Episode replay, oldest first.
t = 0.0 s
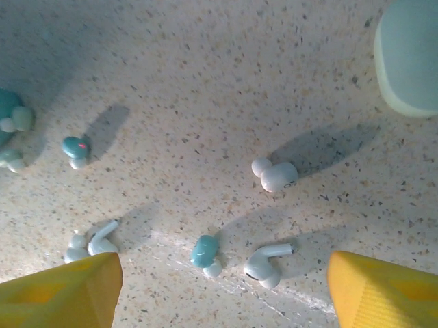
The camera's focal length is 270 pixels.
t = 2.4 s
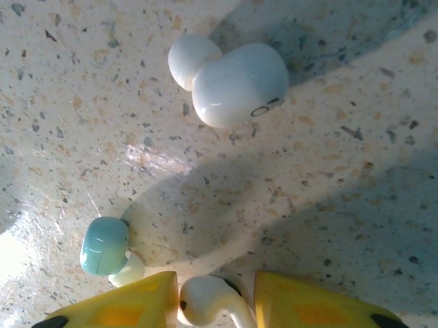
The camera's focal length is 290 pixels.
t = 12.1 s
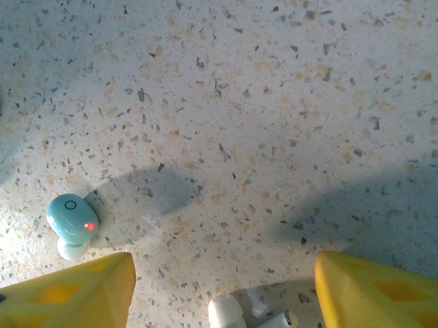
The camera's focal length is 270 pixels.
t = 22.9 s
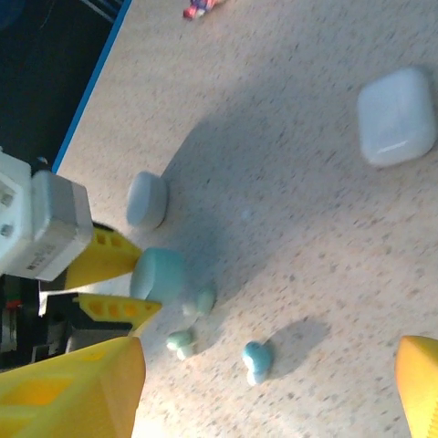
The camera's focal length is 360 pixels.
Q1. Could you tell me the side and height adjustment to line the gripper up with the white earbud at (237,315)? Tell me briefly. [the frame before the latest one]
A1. The offset is 0.2 inches right and 0.9 inches down.

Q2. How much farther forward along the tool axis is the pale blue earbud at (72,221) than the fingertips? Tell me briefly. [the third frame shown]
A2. About 0.6 inches along the axis.

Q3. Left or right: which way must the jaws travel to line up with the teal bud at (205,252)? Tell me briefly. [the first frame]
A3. I'm going with left.

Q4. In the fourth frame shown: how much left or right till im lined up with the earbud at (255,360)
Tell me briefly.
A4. Estimate: 0.3 inches left.

